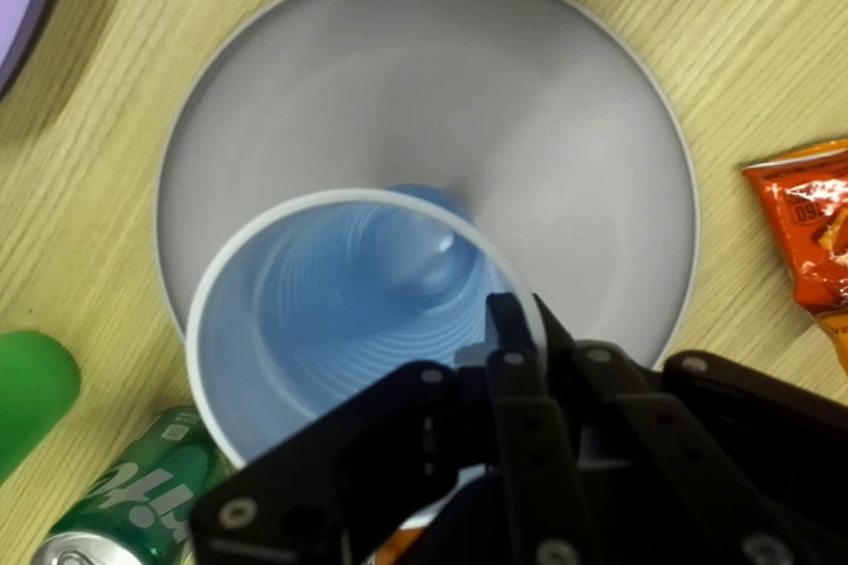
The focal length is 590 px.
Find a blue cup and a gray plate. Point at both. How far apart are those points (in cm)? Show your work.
Blue cup: at (345, 287), depth ≈ 23.0 cm
Gray plate: at (469, 90), depth ≈ 27.7 cm
Offset in the image plane ≈ 10.6 cm
Depth offset = 27.7 - 23.0 = 4.7 cm
Straight-line distance = sqrt(offset in the image plane^2 + depth offset^2) = sqrt(10.6^2 + 4.7^2) = 11.6 cm
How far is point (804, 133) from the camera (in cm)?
27.4
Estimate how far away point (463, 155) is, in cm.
28.7
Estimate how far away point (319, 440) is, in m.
0.101
